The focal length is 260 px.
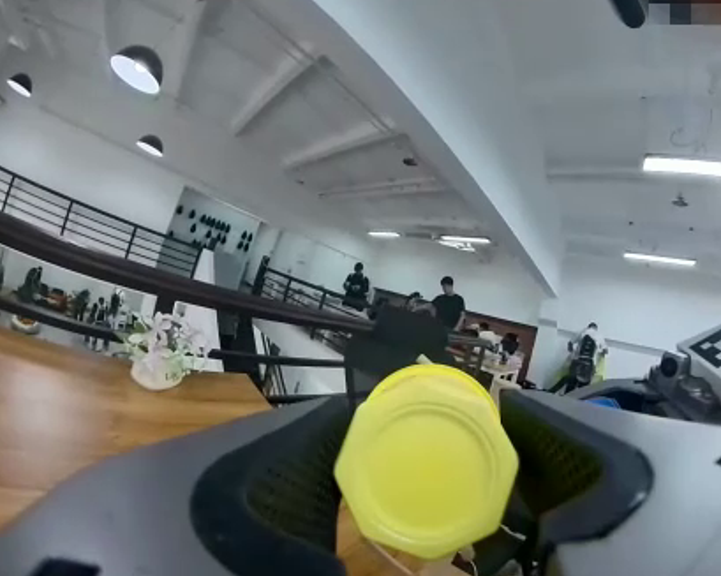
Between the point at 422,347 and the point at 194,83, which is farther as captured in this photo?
the point at 194,83

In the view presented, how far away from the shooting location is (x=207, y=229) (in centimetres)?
645.7

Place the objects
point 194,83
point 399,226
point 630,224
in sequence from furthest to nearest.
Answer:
point 399,226
point 194,83
point 630,224

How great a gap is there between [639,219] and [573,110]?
2.462m

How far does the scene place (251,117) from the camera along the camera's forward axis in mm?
4325

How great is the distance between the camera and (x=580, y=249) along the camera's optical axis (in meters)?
4.358

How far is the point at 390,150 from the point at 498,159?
8.112ft

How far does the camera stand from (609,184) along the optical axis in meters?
2.432

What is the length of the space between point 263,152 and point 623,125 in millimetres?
6887

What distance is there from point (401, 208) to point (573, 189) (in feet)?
12.440

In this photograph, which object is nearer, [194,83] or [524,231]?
[524,231]

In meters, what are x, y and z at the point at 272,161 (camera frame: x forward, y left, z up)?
(6.169, 2.277, 3.065)

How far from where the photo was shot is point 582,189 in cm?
283.0

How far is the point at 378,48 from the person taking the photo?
98.7 cm

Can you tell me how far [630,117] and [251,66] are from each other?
4.988 meters

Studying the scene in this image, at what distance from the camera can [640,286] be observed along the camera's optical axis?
348.0 cm

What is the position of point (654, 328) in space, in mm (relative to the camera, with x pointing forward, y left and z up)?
(3184, -5486, -985)

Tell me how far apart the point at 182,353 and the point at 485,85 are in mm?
2484

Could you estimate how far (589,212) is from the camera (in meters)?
3.237

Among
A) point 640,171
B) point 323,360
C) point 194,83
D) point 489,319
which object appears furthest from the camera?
point 489,319

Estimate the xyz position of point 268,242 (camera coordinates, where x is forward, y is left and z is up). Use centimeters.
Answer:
(737.3, 257.5, 123.4)

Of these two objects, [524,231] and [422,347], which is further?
[524,231]

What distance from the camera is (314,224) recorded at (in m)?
7.320
